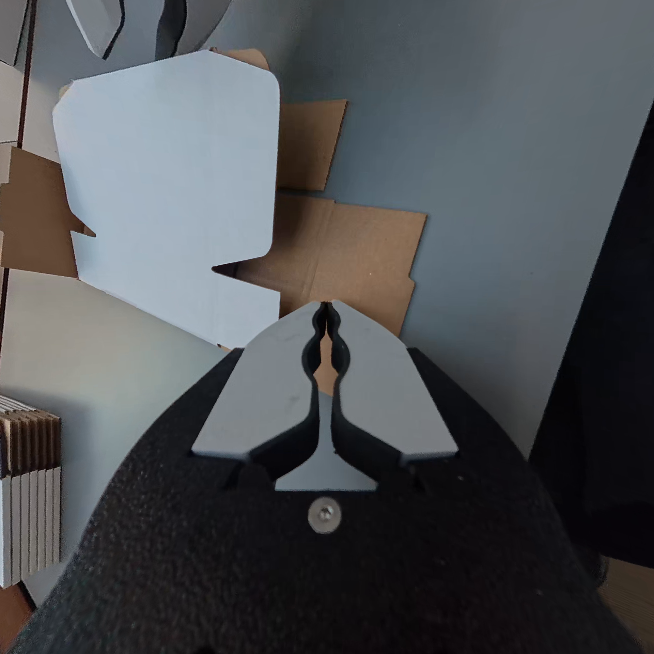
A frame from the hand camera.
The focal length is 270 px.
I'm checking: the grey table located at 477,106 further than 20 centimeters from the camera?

no

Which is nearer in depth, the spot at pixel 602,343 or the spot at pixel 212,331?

spot at pixel 602,343

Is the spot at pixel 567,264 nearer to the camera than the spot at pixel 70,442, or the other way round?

spot at pixel 567,264

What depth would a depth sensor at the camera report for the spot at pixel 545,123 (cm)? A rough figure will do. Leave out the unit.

11

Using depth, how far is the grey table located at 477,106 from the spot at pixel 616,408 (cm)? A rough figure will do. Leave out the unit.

13

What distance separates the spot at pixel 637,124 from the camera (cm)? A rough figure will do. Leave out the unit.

9

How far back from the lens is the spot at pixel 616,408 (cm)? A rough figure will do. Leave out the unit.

10

